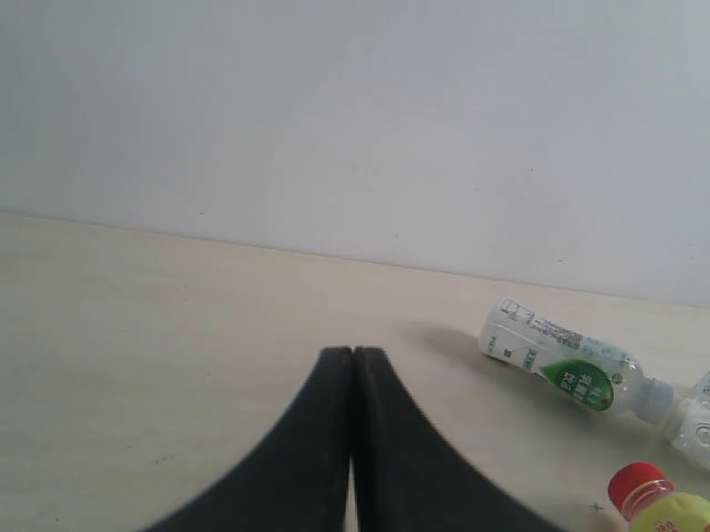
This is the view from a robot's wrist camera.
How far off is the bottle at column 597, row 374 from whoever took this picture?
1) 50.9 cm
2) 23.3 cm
1)
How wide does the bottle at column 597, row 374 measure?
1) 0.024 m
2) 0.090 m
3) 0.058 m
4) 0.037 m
3)
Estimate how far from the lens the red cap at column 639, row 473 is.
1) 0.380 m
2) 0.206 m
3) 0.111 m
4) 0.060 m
1)
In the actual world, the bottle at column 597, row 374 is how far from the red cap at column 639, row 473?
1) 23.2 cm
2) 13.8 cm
2)
